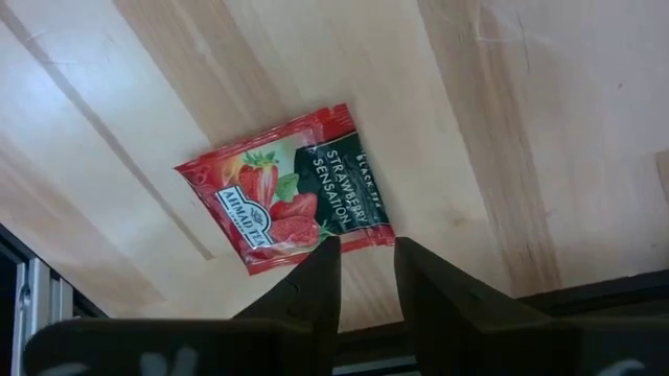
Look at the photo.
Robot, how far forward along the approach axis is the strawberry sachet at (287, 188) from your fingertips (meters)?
0.036
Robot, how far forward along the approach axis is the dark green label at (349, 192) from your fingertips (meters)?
0.032
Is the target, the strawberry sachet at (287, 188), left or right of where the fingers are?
left
